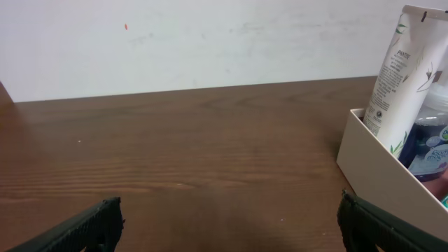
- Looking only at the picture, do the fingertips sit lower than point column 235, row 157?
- yes
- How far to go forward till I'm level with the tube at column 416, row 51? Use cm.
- ~15cm
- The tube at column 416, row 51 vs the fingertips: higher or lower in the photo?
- higher
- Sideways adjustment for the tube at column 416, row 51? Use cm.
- right: 18cm
